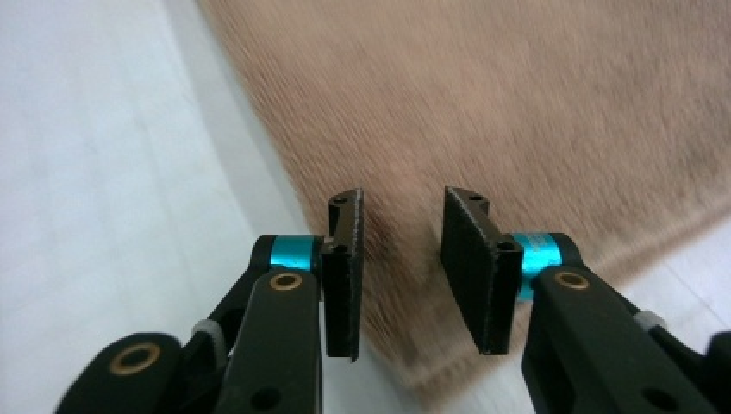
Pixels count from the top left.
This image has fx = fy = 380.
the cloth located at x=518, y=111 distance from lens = 13.7 centimeters.
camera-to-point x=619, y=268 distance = 9.8 centimeters.
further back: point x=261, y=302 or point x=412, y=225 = Point x=412, y=225.
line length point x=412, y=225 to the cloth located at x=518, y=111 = 6.3 centimeters.
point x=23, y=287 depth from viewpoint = 13.8 centimeters.
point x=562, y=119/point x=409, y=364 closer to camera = Point x=409, y=364.
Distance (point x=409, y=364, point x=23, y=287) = 14.4 centimeters.
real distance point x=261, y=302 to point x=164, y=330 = 8.2 centimeters.
